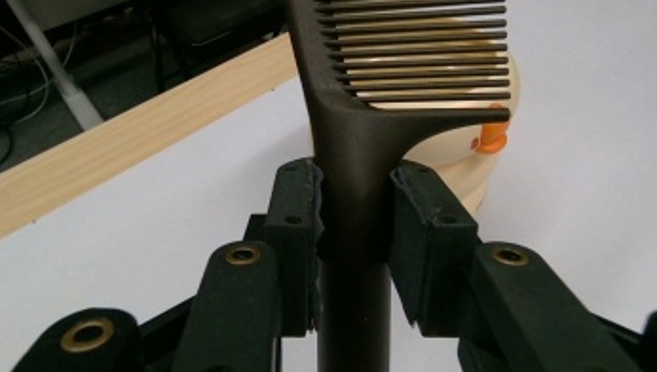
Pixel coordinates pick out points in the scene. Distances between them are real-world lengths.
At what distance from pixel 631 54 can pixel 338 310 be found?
38.5 centimetres

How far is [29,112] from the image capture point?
144.7 centimetres

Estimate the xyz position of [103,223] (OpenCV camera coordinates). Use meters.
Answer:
(-0.143, 0.024, 0.260)

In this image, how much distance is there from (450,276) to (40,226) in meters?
0.278

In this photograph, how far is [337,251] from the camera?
101 mm

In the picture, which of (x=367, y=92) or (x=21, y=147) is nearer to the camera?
(x=367, y=92)

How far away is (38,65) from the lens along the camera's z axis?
1.484 m

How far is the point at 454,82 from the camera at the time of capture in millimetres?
103

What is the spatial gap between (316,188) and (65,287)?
0.206 m

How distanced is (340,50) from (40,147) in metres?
1.550

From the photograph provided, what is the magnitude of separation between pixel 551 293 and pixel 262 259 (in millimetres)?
47

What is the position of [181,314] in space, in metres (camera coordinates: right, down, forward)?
(-0.026, 0.023, 0.072)

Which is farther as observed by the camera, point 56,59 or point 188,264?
point 56,59

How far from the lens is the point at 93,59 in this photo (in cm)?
165.5

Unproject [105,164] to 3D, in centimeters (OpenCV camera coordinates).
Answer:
(-18.0, -1.7, 33.0)

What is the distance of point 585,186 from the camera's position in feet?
0.851

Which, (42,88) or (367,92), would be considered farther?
(42,88)

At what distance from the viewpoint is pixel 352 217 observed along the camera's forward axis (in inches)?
3.94

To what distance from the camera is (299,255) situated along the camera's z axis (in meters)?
0.078

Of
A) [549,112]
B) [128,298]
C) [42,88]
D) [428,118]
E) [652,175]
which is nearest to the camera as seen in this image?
[428,118]

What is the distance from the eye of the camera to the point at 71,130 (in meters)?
1.382

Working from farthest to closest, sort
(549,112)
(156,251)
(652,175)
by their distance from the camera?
(549,112)
(652,175)
(156,251)

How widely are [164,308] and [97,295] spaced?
4.1 centimetres
